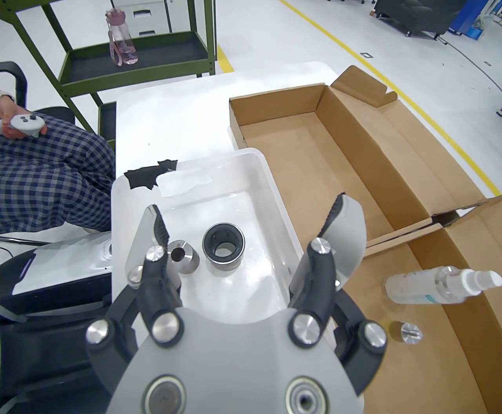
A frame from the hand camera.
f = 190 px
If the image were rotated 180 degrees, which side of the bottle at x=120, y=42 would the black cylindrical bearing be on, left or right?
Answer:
Left.
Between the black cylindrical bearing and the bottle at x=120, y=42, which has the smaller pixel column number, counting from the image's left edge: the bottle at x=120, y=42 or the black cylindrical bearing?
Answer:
The bottle.
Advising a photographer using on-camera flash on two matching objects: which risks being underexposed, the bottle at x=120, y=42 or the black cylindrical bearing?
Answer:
The bottle.
